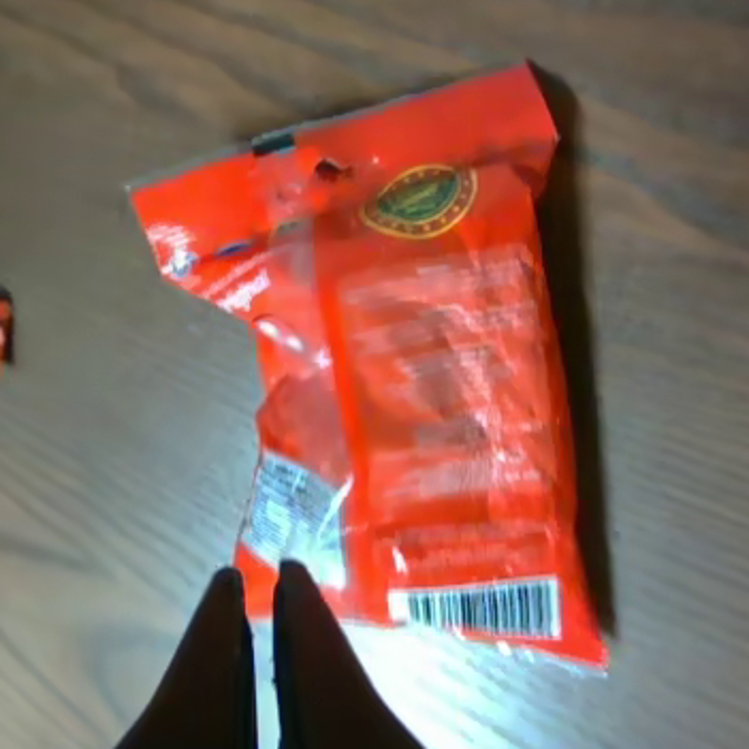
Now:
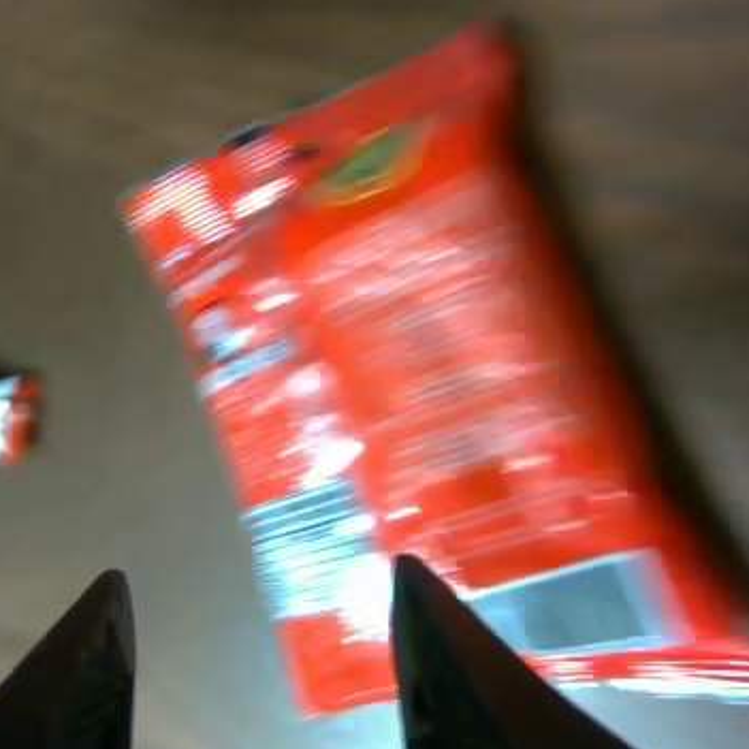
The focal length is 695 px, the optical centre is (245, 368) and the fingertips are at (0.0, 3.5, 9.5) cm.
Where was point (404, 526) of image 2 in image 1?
[381, 529]
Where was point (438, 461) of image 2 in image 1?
[425, 486]
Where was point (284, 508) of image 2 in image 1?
[287, 488]
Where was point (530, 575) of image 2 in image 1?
[470, 582]
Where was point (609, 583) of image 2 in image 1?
[521, 596]
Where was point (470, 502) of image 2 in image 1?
[438, 522]
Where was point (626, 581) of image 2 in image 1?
[532, 597]
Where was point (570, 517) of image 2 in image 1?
[509, 548]
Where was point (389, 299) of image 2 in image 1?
[414, 341]
